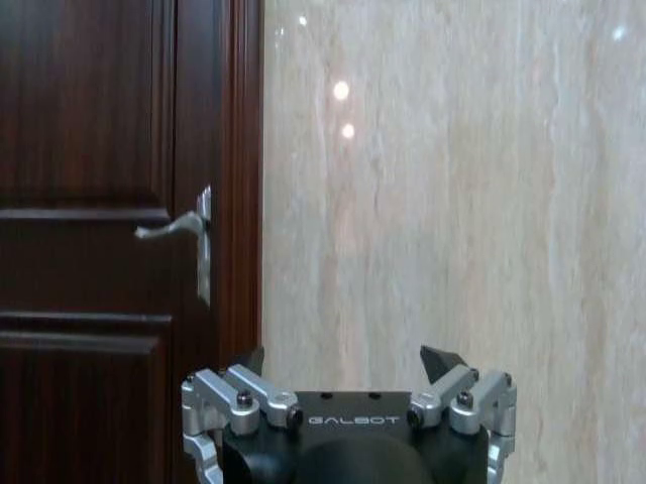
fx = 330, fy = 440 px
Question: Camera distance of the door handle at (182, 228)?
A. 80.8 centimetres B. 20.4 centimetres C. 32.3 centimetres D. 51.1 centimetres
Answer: D.

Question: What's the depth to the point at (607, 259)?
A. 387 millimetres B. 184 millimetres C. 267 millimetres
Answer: A.

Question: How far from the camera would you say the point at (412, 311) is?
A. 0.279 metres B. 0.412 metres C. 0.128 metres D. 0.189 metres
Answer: B.

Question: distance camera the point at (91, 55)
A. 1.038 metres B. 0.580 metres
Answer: B.

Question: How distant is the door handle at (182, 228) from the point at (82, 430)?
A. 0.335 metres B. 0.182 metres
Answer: A.

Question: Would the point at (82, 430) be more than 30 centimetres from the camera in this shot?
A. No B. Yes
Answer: B.

